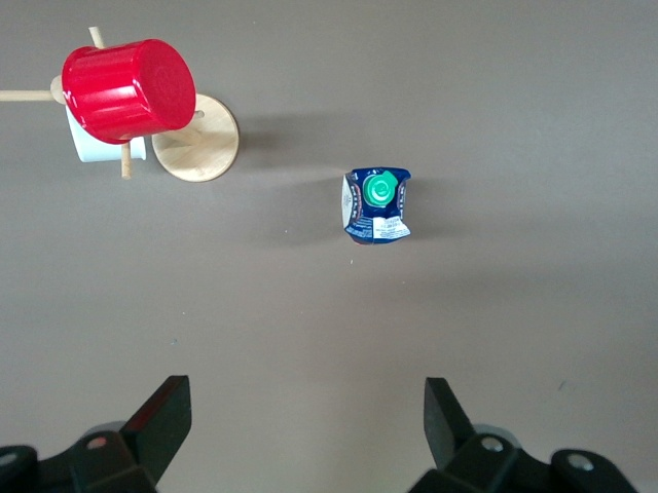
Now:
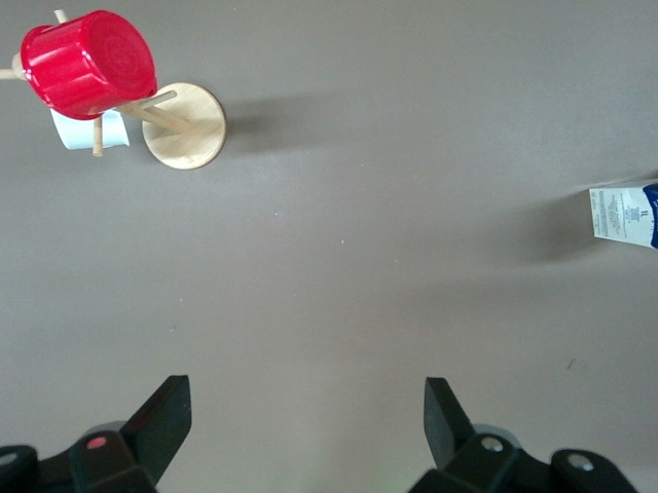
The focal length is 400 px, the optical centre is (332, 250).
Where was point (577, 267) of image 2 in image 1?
[573, 294]
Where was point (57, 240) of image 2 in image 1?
[53, 248]
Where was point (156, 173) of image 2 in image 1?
[164, 183]
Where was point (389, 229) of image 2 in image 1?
[397, 251]
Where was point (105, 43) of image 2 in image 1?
[153, 72]
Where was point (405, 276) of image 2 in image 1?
[411, 297]
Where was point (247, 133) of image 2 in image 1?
[260, 148]
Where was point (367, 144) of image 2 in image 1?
[381, 166]
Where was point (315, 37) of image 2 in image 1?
[334, 57]
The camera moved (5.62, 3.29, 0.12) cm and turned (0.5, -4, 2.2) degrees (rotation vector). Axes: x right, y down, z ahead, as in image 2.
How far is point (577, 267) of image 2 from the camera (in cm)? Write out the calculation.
Match in image 1: (573, 294)
Lens distortion: small
With the camera's turn undone = (573, 294) rotated by (-0.5, 4, -2.2) degrees = (615, 289)
Parallax in x = 615 − 577 = 38 px
Pixels from centre = 615 − 332 = 283 px
Depth = (focal length × move right − pixels from centre × move ahead) ÷ parallax = (400 × 5.62 − 283 × 0.12) ÷ 38 = (2248 − 33.96) ÷ 38 = 2214.04 ÷ 38 = 58.3 cm
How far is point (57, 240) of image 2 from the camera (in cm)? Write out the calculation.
Match in image 1: (53, 248)
Lens distortion: small
With the camera's turn undone = (53, 248) rotated by (-0.5, 4, -2.2) degrees = (93, 261)
Parallax in x = 93 − 57 = 36 px
Pixels from centre = 93 − 332 = -239 px
Depth = (focal length × move right − pixels from centre × move ahead) ÷ parallax = (400 × 5.62 − (-239) × 0.12) ÷ 36 = (2248 − (-28.68)) ÷ 36 = 2276.68 ÷ 36 = 63.2 cm
